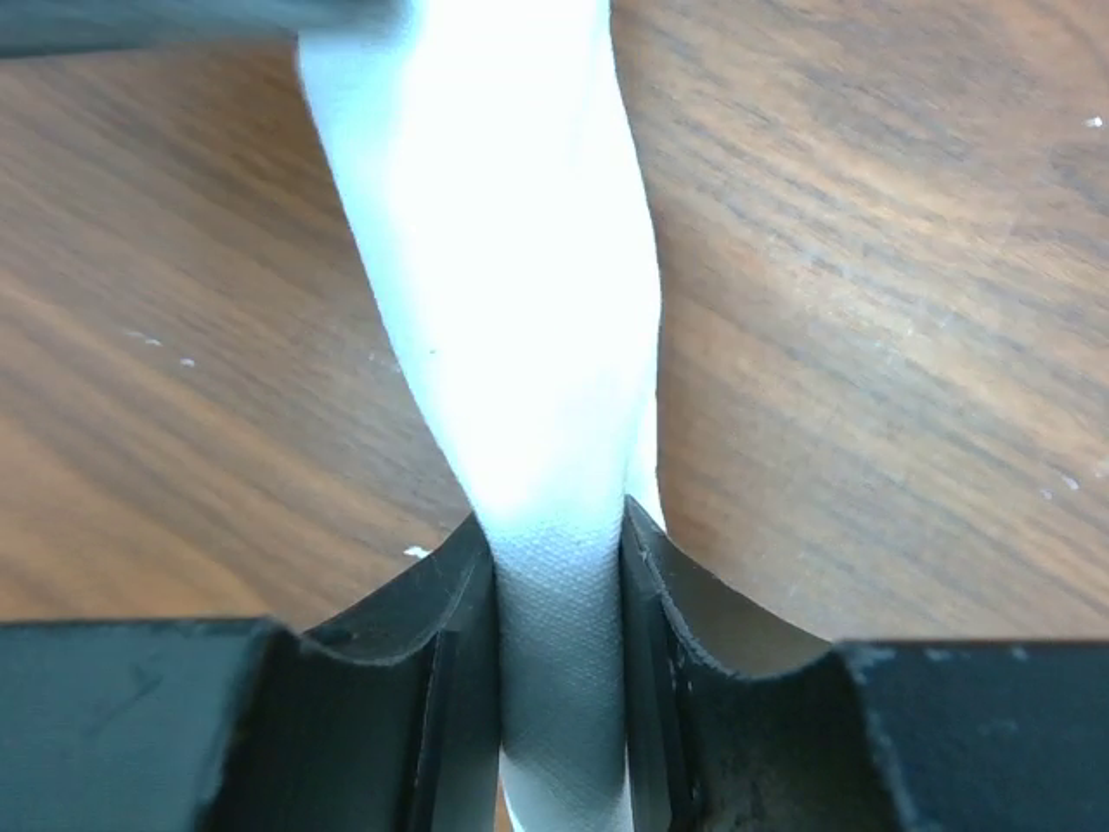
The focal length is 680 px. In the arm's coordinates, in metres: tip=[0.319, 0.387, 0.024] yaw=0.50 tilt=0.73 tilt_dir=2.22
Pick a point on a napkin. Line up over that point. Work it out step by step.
Napkin: pixel (503, 260)
Where the gripper would land: (562, 508)
Error right in the picture ≈ -0.004 m
Error up in the picture ≈ 0.050 m
Picture right, in the arm's axes = (cos(yaw), sin(yaw)) = (cos(0.50), sin(0.50)) = (0.878, 0.479)
Picture up, in the arm's axes = (-sin(yaw), cos(yaw)) = (-0.479, 0.878)
Move = error right × picture right + error up × picture up = -0.004 × (0.878, 0.479) + 0.050 × (-0.479, 0.878) = (-0.027, 0.042) m
Goal = tip + move = (0.319, 0.387) + (-0.027, 0.042) = (0.292, 0.429) m
Distance to move = √((-0.027)² + 0.042²) = 0.050 m
Lined up before moving (within 0.02 m)? 0.050 ≥ 0.02, so no
